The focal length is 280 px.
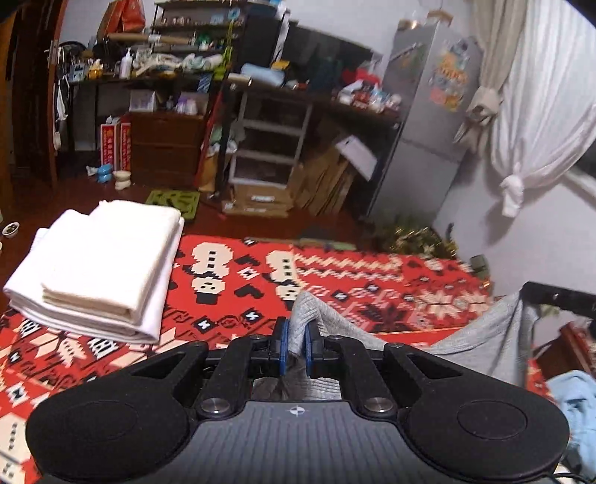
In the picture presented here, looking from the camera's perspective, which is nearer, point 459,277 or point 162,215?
point 162,215

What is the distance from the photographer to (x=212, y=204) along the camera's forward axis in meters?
1.557

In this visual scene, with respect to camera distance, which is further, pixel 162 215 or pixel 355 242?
pixel 355 242

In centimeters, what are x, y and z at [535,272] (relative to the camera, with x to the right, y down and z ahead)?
(122.2, 6.8, 103.1)

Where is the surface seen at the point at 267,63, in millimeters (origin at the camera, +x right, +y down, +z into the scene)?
(-166, -1071, 1234)

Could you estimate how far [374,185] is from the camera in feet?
5.387

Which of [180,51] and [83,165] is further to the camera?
[83,165]

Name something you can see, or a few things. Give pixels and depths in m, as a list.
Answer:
- red patterned table (373, 283): 0.504 m
- fridge (428, 112): 1.314 m

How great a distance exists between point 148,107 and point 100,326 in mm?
1611

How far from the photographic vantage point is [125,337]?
11.01 inches

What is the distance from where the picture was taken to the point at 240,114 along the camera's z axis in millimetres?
1592

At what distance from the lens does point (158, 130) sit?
1.386 meters

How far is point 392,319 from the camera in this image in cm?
43.7

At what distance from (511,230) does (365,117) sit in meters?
1.059

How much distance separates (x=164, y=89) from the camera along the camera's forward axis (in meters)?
1.341

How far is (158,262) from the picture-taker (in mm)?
328

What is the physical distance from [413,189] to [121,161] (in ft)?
6.461

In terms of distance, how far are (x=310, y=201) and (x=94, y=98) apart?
189.9 cm
